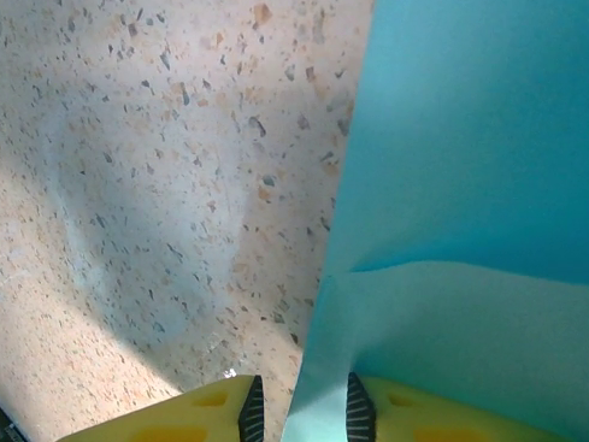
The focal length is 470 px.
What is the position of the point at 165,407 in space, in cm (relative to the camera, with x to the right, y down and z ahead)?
(-2.0, 3.0, 7.5)

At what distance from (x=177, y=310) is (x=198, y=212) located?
38 millimetres

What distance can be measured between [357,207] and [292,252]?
0.019 metres

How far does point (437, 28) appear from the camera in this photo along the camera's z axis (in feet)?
0.204

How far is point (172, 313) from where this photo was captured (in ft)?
0.454

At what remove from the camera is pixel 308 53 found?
0.075m

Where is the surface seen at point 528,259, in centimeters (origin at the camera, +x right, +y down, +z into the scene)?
(3.4, 0.6, 6.9)

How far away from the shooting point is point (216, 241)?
0.111 m

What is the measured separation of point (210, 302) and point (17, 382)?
307mm

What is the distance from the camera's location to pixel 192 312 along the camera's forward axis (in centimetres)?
13.0

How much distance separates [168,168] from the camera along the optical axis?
0.114 meters

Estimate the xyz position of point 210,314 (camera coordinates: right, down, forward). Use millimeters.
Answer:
(-22, 25, 124)

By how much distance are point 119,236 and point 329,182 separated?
0.087 m

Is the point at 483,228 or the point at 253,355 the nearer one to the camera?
the point at 483,228

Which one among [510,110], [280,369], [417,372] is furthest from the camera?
[280,369]

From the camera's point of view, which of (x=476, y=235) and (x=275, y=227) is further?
(x=275, y=227)

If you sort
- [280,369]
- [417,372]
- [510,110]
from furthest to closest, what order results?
[280,369], [417,372], [510,110]

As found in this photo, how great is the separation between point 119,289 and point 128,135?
0.061m

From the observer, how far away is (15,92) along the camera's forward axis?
0.534ft

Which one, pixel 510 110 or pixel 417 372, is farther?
pixel 417 372

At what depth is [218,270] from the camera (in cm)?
11.4

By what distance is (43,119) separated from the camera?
15.4 centimetres

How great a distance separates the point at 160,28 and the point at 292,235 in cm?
5.1
